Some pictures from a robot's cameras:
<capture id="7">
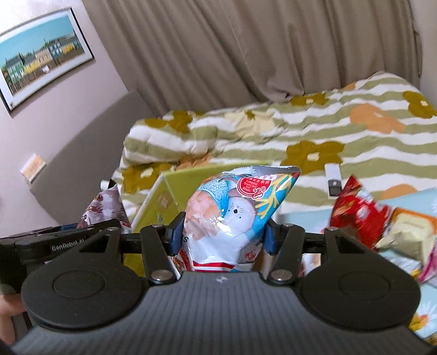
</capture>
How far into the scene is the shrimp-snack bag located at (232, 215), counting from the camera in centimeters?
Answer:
11.4 centimetres
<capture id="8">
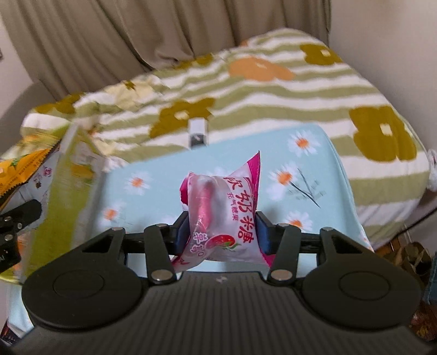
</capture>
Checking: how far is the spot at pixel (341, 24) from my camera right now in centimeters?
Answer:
81.7 centimetres
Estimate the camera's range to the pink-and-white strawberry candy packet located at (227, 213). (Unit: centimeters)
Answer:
12.0 centimetres
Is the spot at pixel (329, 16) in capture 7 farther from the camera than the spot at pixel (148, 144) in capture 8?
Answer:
yes
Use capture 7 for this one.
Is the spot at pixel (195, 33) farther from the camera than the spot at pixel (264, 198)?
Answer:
yes
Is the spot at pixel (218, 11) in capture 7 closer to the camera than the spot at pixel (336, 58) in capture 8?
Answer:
no
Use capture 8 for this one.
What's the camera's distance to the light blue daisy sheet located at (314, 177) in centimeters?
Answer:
26.7 centimetres
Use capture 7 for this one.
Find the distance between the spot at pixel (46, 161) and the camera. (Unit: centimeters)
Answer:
82.6 centimetres
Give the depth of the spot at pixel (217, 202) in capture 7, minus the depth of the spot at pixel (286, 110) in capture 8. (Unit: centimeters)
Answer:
-47.5 centimetres
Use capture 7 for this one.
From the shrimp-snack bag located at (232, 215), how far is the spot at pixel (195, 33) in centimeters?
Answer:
136.5 centimetres
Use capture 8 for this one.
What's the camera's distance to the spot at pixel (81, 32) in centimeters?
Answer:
89.5 centimetres
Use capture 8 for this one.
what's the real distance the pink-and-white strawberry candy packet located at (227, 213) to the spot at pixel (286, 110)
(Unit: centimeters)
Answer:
55.8 centimetres
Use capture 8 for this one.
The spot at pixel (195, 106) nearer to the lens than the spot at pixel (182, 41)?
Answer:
yes
